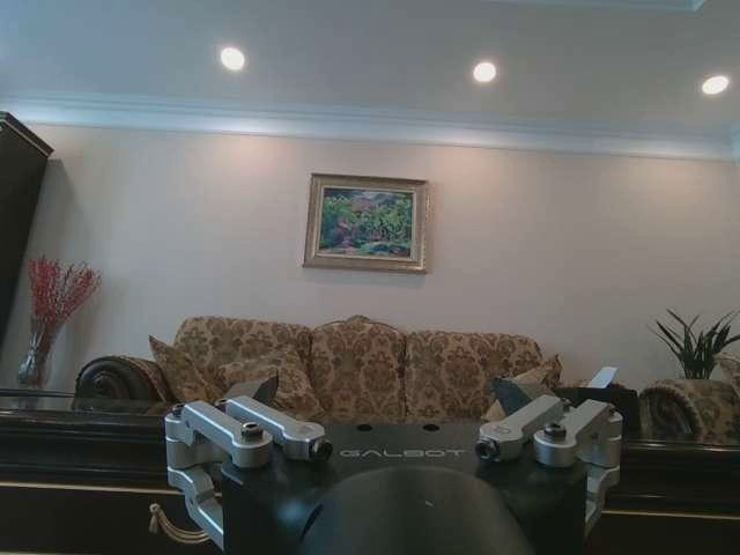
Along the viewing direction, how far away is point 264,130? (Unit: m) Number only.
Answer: 3.021
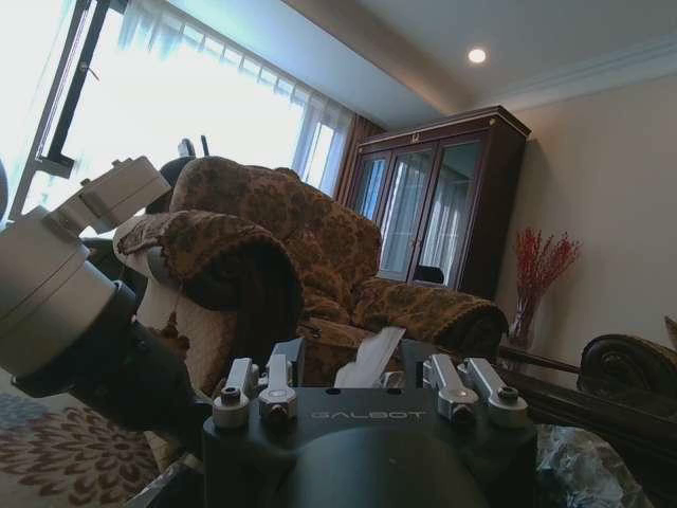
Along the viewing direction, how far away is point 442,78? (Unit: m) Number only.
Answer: 3.274
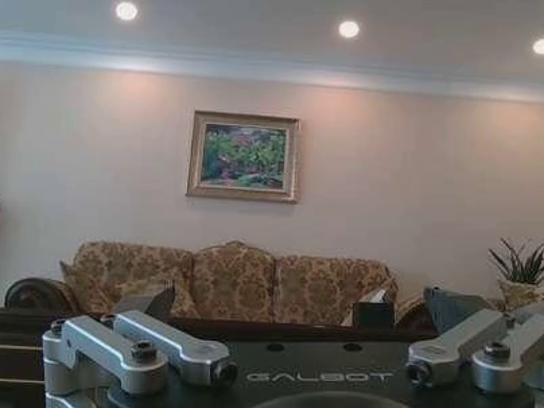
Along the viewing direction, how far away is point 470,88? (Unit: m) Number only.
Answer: 3.988
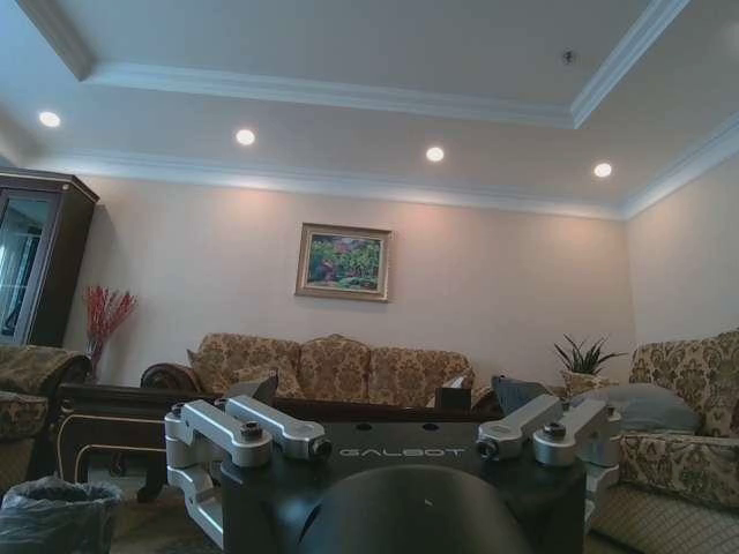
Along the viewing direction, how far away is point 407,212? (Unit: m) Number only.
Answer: 3.909
